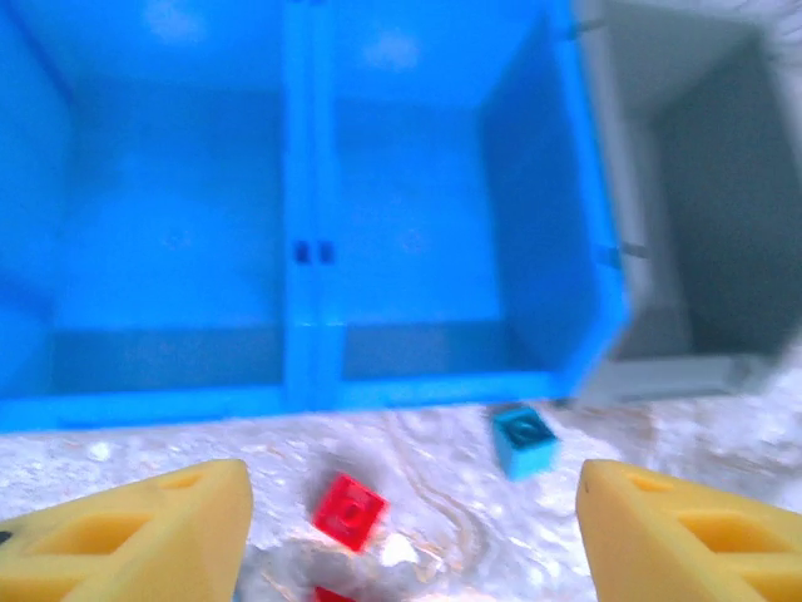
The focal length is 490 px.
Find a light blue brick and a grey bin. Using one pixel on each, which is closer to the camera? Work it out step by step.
Light blue brick: at (524, 442), depth ≈ 30.9 cm
Grey bin: at (692, 107), depth ≈ 37.8 cm
Depths: 30.9 < 37.8
Closer to the camera: light blue brick
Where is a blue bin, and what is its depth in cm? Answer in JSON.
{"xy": [216, 270], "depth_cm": 30.5}
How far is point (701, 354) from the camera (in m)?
0.375
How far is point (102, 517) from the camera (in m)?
0.070
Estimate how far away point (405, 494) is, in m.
0.303
